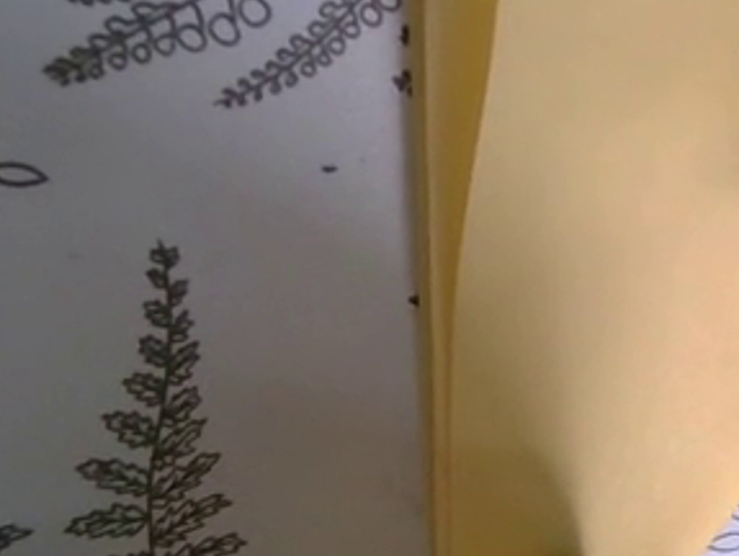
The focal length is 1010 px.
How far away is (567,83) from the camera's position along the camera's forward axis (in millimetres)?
75

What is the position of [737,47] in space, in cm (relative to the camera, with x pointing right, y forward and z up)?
(3.1, 8.0, 1.9)

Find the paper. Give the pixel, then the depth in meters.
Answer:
[675,142], 0.080 meters

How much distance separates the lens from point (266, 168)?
7.1 cm

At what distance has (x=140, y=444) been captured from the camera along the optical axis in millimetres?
75

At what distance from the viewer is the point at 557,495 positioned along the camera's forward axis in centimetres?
8.8

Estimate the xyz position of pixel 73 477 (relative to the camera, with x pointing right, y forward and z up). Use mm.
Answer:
(-20, 74, -14)

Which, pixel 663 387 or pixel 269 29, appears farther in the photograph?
pixel 663 387

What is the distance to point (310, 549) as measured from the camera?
83 millimetres

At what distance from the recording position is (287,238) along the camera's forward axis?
0.241 feet

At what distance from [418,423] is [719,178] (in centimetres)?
3.3

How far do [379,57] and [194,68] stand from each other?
0.041ft

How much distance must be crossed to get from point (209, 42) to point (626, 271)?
0.04 meters

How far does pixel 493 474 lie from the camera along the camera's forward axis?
85mm

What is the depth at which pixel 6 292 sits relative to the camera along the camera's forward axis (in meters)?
0.07
